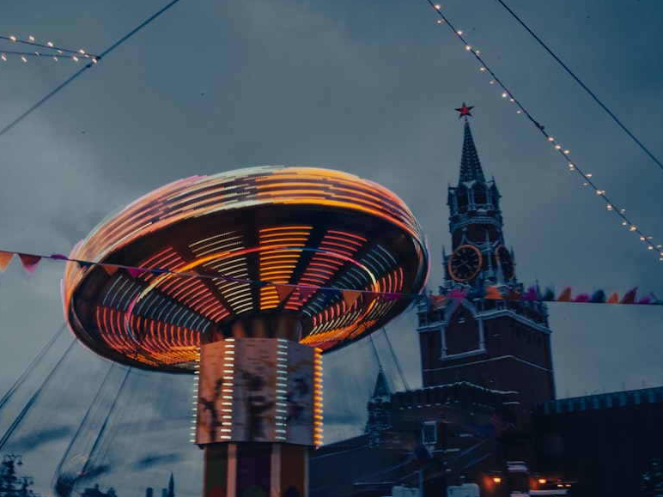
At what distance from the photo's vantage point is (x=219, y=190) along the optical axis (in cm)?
1423

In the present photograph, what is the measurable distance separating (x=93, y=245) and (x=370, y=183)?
6626 mm

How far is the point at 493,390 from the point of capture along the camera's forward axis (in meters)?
62.1

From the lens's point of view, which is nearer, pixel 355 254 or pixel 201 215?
pixel 201 215

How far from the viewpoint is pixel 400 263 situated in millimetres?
17025

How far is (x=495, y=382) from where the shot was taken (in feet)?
206

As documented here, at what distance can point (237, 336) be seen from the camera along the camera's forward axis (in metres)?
18.3

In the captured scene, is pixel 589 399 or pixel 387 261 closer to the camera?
pixel 387 261

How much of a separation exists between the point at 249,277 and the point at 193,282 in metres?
1.45

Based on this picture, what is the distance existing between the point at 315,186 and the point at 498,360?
5304cm

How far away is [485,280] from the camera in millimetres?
67230

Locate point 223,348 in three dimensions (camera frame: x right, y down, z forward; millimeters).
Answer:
(-2816, 2623, 16859)

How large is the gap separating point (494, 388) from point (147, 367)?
154 feet

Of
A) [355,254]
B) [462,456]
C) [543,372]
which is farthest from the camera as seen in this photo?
[543,372]

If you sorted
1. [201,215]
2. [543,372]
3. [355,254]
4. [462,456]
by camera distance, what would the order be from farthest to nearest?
1. [543,372]
2. [462,456]
3. [355,254]
4. [201,215]

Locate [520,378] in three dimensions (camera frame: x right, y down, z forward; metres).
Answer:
(18.65, 12.81, 65.10)

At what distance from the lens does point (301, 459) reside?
675 inches

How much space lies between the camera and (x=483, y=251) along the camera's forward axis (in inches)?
2739

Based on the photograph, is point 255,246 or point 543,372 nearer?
point 255,246

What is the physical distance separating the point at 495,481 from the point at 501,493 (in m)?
0.97

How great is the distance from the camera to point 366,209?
14814mm

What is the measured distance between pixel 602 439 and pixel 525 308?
15029mm

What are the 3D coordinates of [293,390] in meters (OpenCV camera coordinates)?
(-0.99, 3.70, 16.80)
